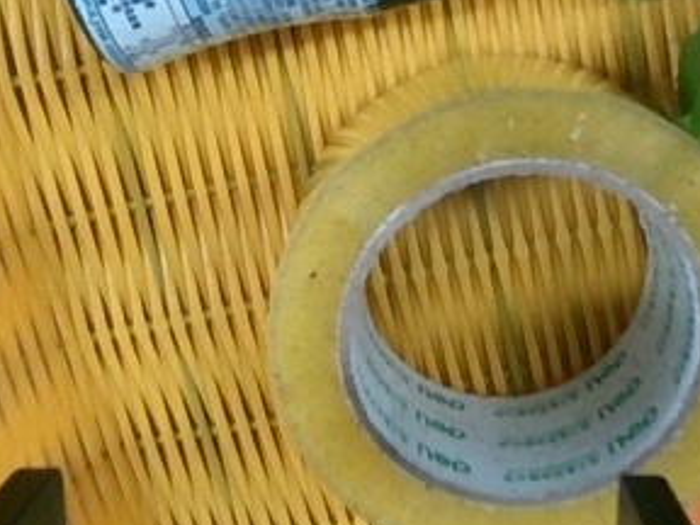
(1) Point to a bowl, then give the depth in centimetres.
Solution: This image doesn't seem to have a bowl in it.
